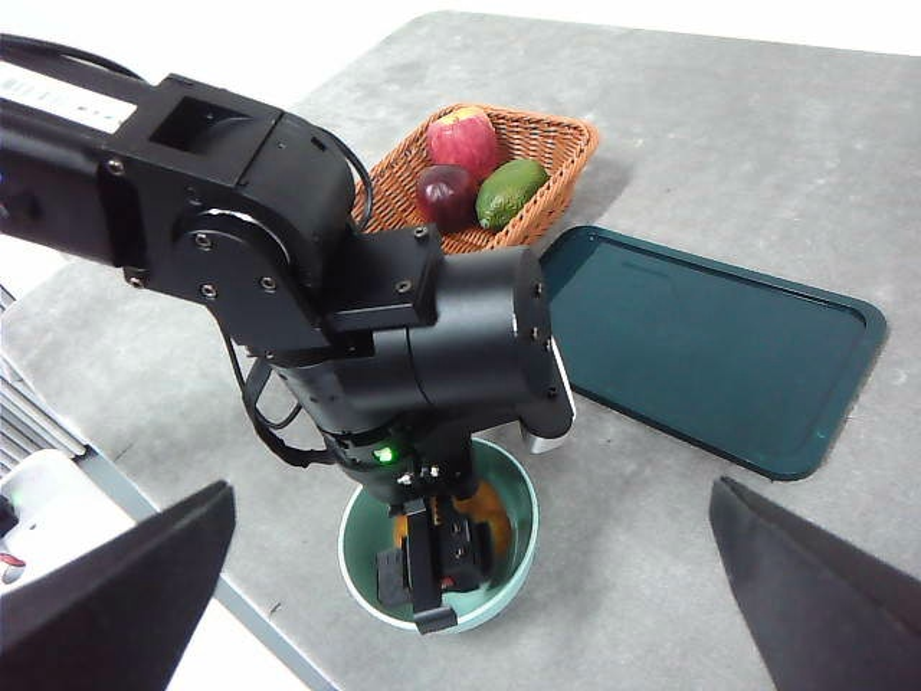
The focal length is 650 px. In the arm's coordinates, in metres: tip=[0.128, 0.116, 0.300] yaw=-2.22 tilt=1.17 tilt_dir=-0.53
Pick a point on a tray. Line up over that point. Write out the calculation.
Tray: pixel (707, 353)
Going straight down, the gripper lands: below the picture
Offset right in the picture ≈ 0.106 m
Offset up in the picture ≈ 0.267 m
Picture right, in the arm's axes = (cos(yaw), sin(yaw)) = (cos(-2.22), sin(-2.22)) = (-0.605, -0.797)
Picture up, in the arm's axes = (-sin(yaw), cos(yaw)) = (0.797, -0.605)
Move = offset right × picture right + offset up × picture up = 0.106 × (-0.605, -0.797) + 0.267 × (0.797, -0.605) = (0.149, -0.246) m
Target = tip + move = (0.128, 0.116) + (0.149, -0.246) = (0.277, -0.130) m
Distance to move = √(0.149² + (-0.246)²) = 0.288 m
Lined up before moving (within 0.02 m)? 0.288 ≥ 0.02, so no
